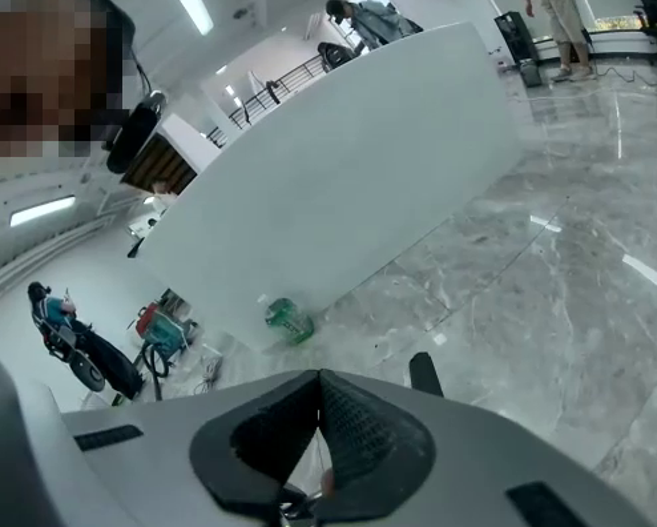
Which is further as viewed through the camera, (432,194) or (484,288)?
(432,194)

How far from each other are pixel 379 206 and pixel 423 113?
1.010 ft

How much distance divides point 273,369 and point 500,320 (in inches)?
25.95

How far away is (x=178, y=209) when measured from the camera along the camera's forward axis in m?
0.45

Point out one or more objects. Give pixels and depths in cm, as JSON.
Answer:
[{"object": "green bottle", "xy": [289, 320], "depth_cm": 58.8}]

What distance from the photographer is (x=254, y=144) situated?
43.5cm

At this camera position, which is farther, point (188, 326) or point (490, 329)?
point (188, 326)

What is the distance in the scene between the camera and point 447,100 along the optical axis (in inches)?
18.48

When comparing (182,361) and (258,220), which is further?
(182,361)

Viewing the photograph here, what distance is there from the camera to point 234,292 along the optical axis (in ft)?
1.94

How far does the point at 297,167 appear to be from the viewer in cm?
48.2

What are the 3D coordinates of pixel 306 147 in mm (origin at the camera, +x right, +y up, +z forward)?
(-53, 293, 466)

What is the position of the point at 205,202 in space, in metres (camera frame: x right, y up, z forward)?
(-0.319, 0.161, 0.464)

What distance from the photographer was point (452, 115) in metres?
0.49

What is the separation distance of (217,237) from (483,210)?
0.82 meters

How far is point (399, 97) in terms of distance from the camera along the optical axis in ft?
1.48

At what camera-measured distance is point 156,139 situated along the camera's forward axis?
2655 mm

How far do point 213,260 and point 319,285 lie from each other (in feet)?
1.11
